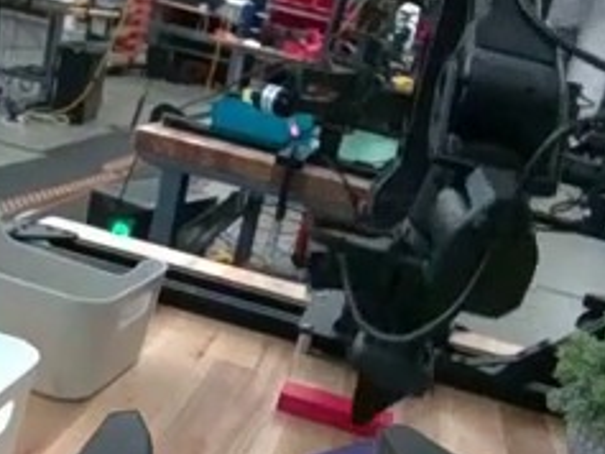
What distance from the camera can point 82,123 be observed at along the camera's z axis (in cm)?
496.1

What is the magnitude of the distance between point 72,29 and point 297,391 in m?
4.780

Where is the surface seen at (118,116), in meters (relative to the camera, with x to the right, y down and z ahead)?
(-1.095, -0.648, 4.947)

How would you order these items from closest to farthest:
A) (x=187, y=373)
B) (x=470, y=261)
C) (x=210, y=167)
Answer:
(x=470, y=261) < (x=187, y=373) < (x=210, y=167)

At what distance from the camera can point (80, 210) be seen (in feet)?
10.521

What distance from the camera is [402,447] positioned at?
96mm

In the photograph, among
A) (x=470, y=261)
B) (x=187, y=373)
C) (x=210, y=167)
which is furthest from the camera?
(x=210, y=167)

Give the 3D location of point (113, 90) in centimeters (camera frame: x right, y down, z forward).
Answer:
(-114.0, -80.9, 502.2)

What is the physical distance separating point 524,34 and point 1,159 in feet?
13.346

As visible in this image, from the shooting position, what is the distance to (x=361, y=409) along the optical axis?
626 mm

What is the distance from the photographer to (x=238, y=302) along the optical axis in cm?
82.6

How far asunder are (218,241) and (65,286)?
187.7 centimetres

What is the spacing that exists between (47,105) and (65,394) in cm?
469.3

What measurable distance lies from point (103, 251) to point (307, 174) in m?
1.007

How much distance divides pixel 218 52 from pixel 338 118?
283.7 centimetres

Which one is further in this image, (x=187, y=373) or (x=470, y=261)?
(x=187, y=373)

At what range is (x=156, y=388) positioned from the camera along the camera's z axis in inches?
24.80

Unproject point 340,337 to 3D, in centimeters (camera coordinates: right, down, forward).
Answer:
(3.5, 10.7, 78.6)

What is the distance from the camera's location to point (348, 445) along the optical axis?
618 mm

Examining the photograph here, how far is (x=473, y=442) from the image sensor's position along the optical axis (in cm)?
67.0

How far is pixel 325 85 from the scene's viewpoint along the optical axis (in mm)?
1911
